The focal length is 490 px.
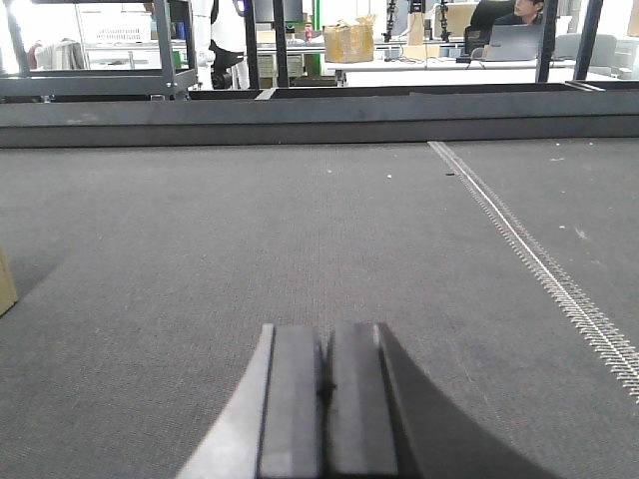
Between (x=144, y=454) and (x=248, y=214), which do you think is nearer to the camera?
(x=144, y=454)

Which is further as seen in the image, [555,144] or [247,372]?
[555,144]

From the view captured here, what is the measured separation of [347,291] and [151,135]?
0.66 m

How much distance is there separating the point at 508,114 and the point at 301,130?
0.38 meters

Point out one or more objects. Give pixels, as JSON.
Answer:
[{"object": "cardboard box", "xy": [5, 284]}, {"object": "brown carton", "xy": [348, 42]}]

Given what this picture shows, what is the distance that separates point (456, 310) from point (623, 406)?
0.13 meters

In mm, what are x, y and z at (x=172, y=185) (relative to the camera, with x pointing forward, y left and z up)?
(748, 222, 57)

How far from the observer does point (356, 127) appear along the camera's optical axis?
931mm

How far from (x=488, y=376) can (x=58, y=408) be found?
27.6 centimetres

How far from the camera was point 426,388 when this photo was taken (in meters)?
0.09

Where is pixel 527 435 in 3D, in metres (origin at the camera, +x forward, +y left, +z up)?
(0.282, -0.118, -0.121)

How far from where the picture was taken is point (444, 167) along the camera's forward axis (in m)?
0.78

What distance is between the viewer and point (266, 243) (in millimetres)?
534

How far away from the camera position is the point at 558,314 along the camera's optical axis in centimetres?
39.7

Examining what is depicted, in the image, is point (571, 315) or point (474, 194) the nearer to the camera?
point (571, 315)

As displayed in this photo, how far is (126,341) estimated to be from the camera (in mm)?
374

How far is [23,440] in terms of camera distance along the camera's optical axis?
0.29m

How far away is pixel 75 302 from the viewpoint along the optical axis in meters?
0.44
